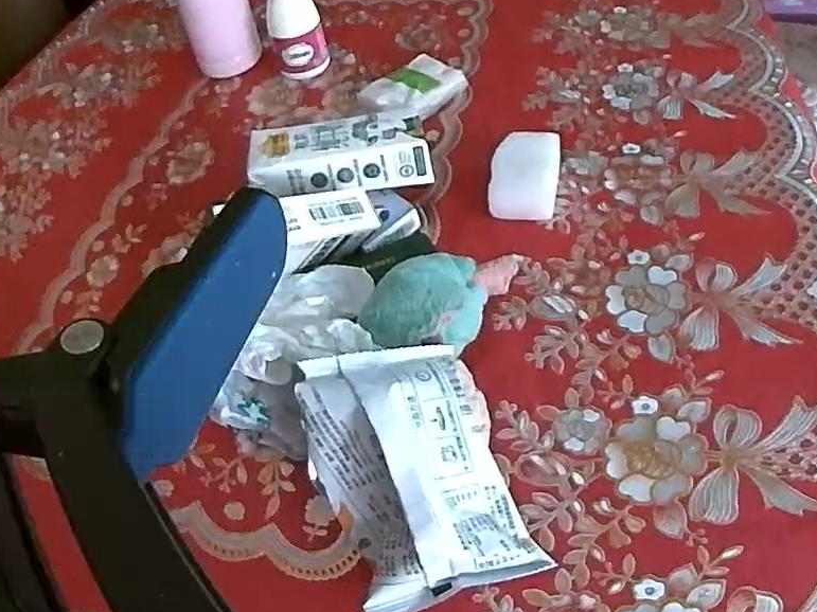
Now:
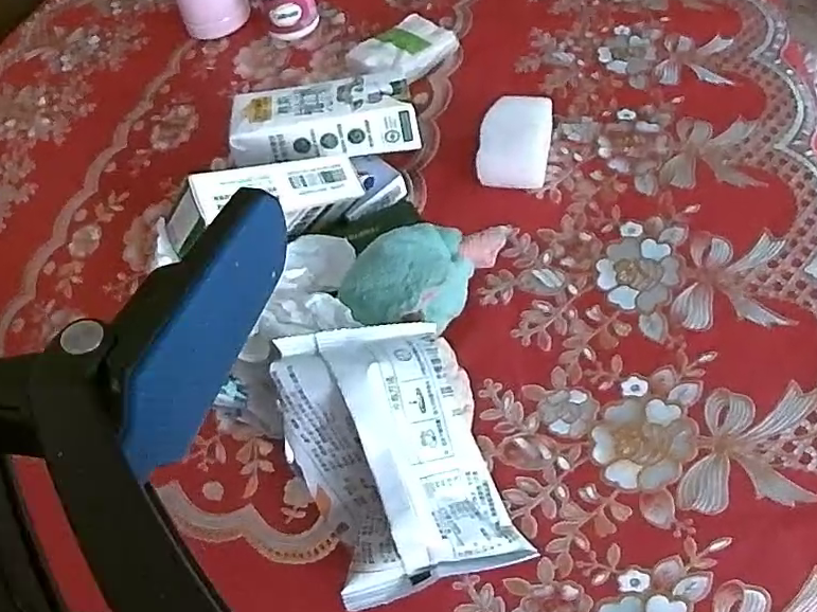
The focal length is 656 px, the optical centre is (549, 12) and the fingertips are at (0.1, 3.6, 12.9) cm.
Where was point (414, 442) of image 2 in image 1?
[435, 457]
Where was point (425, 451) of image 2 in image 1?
[446, 466]
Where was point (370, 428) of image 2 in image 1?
[393, 445]
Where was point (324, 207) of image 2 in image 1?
[342, 237]
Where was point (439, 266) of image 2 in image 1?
[455, 292]
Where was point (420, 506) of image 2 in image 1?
[442, 519]
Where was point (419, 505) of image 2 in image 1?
[441, 518]
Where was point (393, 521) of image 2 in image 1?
[416, 534]
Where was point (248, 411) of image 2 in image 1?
[270, 433]
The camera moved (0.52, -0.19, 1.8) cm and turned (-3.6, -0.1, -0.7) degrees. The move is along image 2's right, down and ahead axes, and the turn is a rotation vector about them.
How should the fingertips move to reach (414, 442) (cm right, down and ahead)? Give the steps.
Match in image 1: (435, 457)
Lens distortion: too large to triangulate
Depth by eye ≈ 22.2 cm
Right of the camera ≈ -5.5 cm
Down from the camera ≈ 17.6 cm
From the fingertips = (right, down, depth) - fingertips = (-5.5, 17.6, 22.2) - (0.1, 3.6, 12.9) = (-5.6, 14.0, 9.3) cm
Between the fingers? no
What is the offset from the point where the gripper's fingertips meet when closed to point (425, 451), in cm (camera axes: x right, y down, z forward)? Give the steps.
Match in image 1: (446, 466)
Lens distortion: too large to triangulate
Depth by eye ≈ 22.1 cm
Right of the camera ≈ -5.1 cm
Down from the camera ≈ 18.0 cm
From the fingertips = (right, down, depth) - fingertips = (-5.1, 18.0, 22.1) - (0.1, 3.6, 12.9) = (-5.2, 14.4, 9.2) cm
Between the fingers? no
